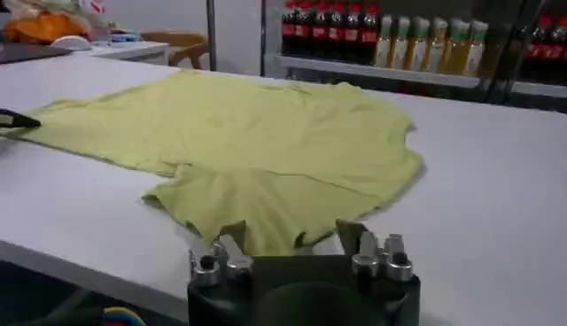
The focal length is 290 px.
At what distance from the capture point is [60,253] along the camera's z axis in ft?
0.67

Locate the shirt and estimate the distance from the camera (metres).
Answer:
(238,142), 0.380 metres

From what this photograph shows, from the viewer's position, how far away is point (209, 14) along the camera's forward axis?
1.98 m

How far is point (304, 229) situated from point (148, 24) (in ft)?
8.10

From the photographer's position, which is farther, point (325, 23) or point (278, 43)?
point (278, 43)

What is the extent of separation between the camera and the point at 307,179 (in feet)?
1.00

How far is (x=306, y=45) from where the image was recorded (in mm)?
1382

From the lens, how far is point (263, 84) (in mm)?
650

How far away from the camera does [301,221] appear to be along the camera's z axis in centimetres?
24.5

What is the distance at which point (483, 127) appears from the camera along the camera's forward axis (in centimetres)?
48.9

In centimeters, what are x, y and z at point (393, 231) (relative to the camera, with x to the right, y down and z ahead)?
(8.9, 5.2, 24.2)

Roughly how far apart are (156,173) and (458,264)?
0.939ft

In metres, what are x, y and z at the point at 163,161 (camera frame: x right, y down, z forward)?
(-0.136, -0.008, 0.322)

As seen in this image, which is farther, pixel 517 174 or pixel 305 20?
pixel 305 20

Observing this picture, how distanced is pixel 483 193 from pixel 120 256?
0.34 meters

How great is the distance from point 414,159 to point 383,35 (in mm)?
1088

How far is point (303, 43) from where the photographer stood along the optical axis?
1.38m

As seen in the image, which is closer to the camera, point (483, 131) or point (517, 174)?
point (517, 174)
